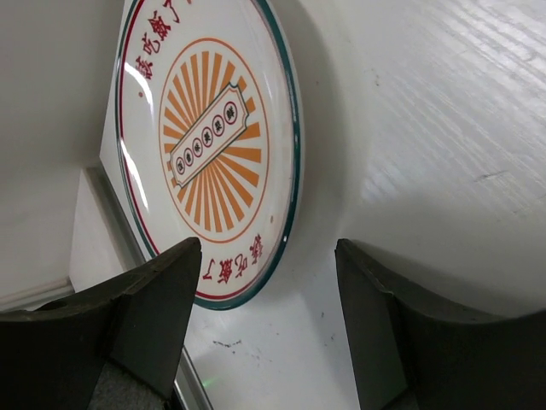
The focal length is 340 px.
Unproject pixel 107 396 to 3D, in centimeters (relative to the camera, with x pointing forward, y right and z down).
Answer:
(7.3, -3.8, 4.3)

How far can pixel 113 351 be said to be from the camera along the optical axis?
0.071 m

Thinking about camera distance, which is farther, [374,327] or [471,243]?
[471,243]

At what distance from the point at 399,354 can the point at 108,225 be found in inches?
15.03

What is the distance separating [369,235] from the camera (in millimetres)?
139

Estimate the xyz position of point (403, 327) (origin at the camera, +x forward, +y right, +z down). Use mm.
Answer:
(67, 25, 25)

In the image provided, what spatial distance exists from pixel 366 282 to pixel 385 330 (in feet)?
0.061

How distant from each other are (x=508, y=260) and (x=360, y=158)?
63 mm

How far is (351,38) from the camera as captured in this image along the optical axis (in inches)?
5.19

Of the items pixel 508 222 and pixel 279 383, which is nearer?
pixel 508 222

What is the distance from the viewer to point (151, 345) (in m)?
0.092

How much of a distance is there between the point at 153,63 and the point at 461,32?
0.649 ft

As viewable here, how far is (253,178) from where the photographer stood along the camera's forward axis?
7.12 inches

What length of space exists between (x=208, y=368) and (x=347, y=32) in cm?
25.4

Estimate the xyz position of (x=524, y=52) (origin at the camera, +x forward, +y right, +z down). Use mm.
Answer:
(94, 69, -42)

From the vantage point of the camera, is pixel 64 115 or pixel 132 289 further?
pixel 64 115

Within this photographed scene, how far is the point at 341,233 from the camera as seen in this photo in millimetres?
150

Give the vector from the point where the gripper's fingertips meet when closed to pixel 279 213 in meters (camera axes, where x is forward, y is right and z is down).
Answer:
(0.011, 0.005, -0.014)

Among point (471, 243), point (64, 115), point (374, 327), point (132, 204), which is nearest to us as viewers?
point (374, 327)

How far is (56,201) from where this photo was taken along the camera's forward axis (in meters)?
0.440

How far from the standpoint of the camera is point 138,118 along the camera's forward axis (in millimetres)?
261

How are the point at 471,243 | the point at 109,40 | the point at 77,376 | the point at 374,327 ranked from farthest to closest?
the point at 109,40
the point at 471,243
the point at 374,327
the point at 77,376

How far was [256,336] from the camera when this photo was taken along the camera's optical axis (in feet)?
0.692

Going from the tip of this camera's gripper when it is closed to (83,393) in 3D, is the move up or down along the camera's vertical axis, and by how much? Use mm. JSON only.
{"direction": "down", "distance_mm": 19}

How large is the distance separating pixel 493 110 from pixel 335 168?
0.206ft

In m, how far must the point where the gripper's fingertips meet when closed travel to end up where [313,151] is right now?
0.048

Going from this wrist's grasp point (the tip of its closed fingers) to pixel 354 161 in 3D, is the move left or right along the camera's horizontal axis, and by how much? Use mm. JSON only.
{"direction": "right", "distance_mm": 37}
